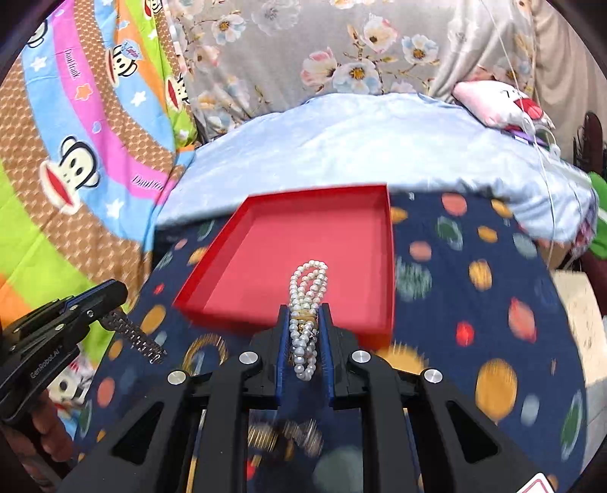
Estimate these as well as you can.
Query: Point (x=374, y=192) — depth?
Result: Approximately 343 millimeters.
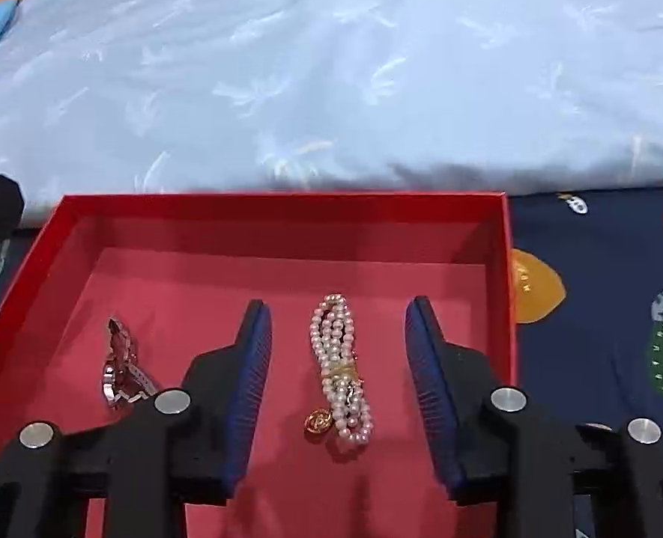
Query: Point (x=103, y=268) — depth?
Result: Approximately 263 millimeters.
